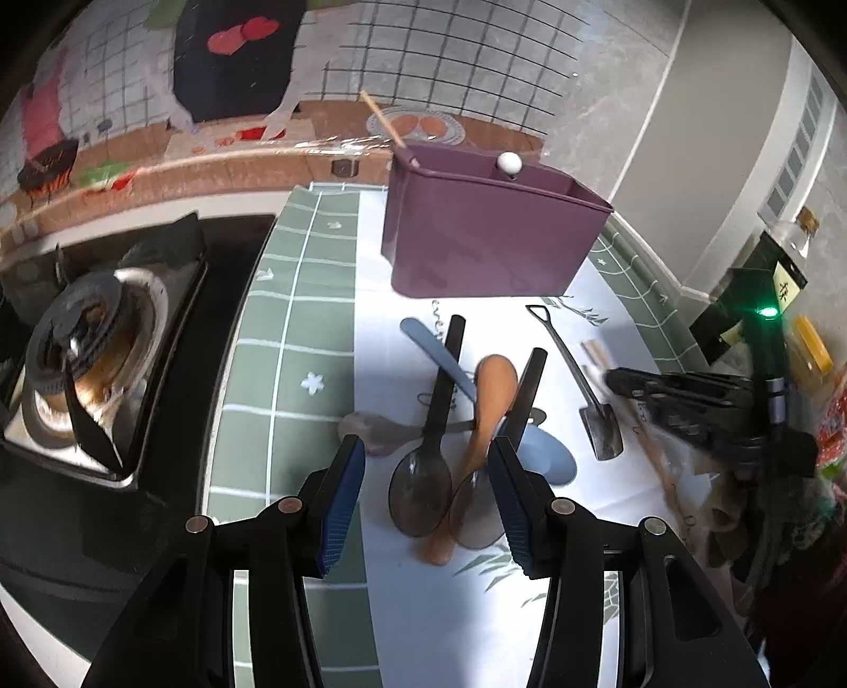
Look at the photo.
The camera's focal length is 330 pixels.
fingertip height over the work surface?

The drop is 50 millimeters.

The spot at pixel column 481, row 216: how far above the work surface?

It's 78 millimeters up.

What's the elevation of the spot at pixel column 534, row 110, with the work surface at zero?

It's 152 millimeters up.

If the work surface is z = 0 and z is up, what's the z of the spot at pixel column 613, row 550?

It's 107 millimeters up.

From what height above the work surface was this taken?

The camera is at 172 millimeters.

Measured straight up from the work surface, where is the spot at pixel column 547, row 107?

Its height is 163 millimeters.

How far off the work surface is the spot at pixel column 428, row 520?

It's 0 millimeters up.

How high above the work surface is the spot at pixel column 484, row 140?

Its height is 90 millimeters.

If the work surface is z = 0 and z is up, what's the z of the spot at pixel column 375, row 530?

Its height is 0 millimeters.

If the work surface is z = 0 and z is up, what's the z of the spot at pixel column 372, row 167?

Its height is 33 millimeters.

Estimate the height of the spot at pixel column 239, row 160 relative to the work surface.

It's 40 millimeters up.

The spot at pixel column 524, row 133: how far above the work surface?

It's 115 millimeters up.

